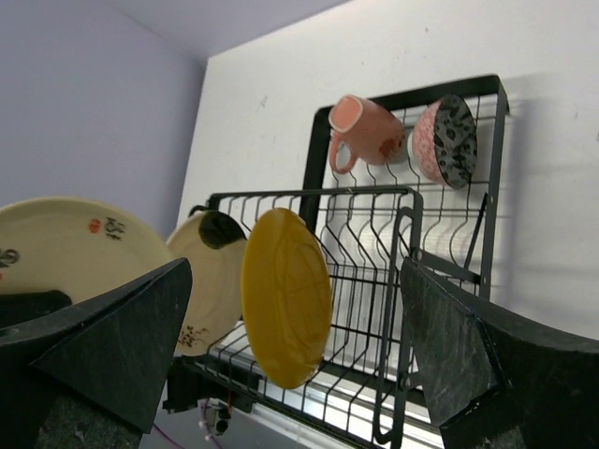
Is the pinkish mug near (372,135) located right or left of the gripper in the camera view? right
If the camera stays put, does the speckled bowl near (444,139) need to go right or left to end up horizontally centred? left
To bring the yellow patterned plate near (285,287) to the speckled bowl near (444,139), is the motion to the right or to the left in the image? right
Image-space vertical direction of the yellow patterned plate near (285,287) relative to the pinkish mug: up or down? down
